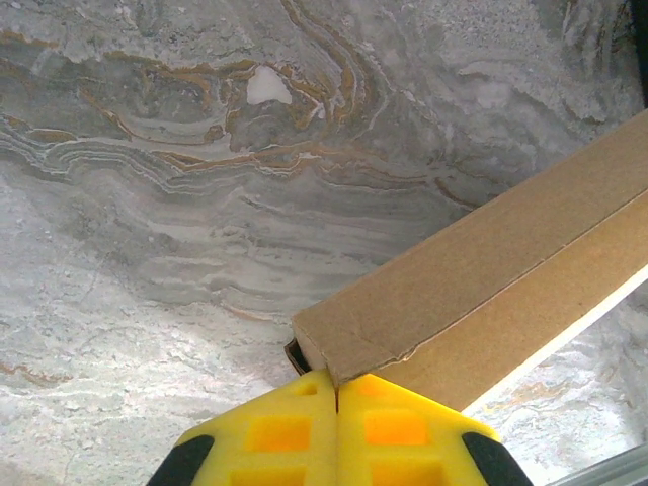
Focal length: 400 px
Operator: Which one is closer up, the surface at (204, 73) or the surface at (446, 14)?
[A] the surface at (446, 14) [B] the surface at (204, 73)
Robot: B
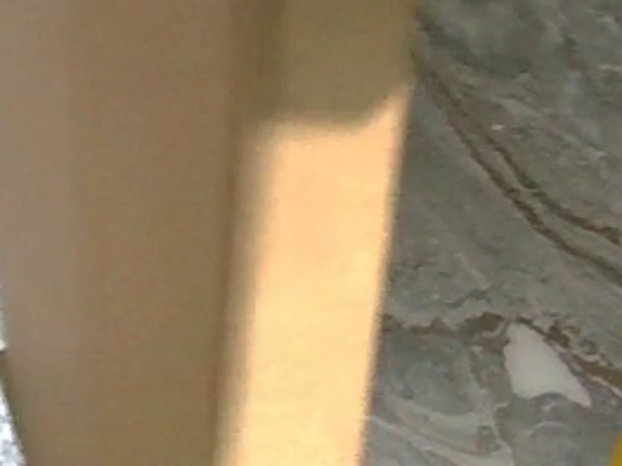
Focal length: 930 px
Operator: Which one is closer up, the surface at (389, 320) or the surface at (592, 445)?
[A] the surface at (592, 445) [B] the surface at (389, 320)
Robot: A
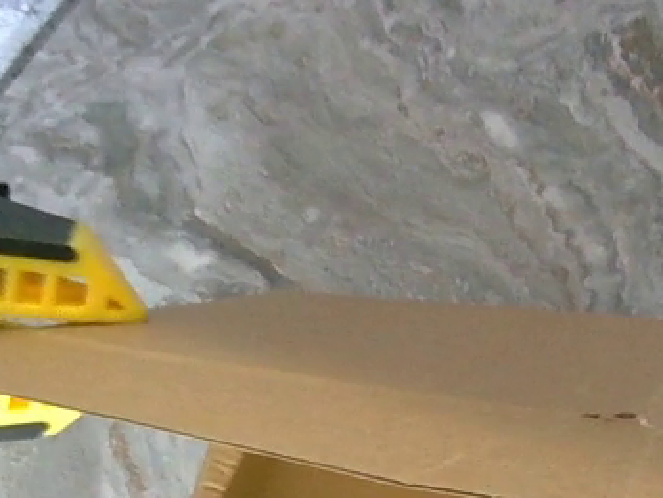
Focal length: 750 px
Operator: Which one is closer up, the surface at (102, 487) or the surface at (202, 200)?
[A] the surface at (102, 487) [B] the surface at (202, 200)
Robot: A
